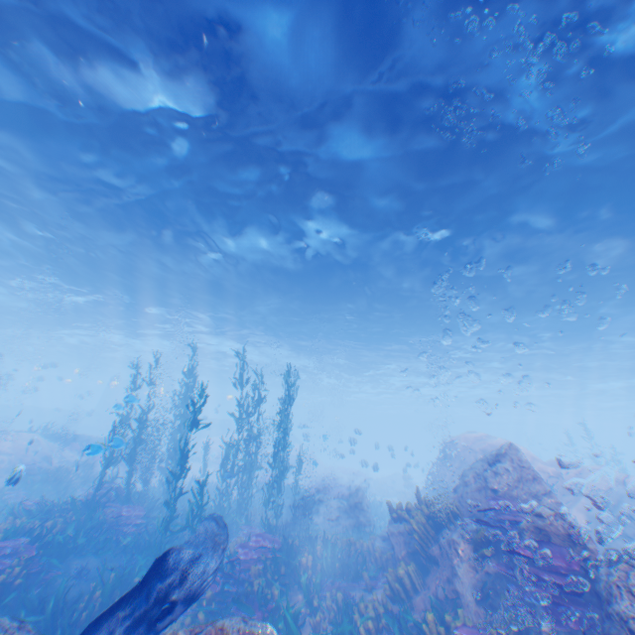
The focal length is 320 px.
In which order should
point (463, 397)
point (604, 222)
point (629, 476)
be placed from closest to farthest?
point (604, 222) → point (629, 476) → point (463, 397)

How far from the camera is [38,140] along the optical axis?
10305mm

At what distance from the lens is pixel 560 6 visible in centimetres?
629

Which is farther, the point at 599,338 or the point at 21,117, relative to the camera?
the point at 599,338

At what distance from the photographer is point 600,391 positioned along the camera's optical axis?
38.3 meters

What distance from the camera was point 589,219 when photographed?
11.7 metres

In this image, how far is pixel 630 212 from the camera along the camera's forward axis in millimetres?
11219

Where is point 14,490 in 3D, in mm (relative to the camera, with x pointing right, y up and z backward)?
(-14462, -8261, -15148)

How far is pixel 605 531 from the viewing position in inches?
446

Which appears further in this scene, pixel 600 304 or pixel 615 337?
pixel 615 337

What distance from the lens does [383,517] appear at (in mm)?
20781

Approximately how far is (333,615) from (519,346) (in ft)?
78.3

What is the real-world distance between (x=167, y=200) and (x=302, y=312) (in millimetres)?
11634

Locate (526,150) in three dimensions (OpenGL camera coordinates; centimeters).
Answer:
(610, 488, -927)

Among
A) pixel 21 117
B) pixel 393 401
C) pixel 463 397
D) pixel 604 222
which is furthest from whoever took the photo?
pixel 393 401

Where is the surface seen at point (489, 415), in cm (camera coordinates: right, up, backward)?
(3731, -2118, -6881)

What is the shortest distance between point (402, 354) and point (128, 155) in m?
26.0

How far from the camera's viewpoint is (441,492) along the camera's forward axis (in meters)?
18.8

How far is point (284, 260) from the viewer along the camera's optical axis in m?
16.0

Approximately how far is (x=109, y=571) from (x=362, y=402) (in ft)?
192

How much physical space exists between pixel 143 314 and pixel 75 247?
9.51 m

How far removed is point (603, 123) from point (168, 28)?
36.3ft

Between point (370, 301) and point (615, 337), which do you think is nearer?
point (370, 301)
